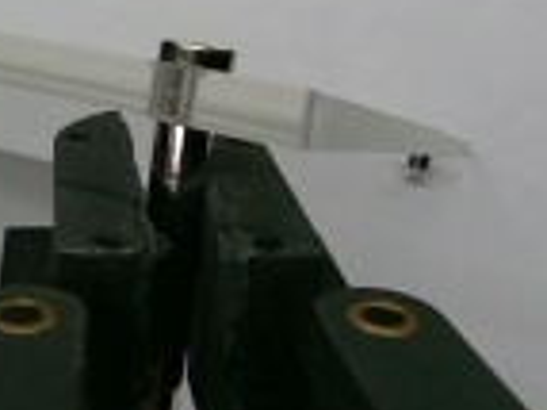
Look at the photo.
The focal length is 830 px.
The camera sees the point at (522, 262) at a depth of 265 mm.
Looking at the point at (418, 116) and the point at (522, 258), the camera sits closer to the point at (522, 258).
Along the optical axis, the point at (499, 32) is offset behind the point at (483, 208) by 70 mm.
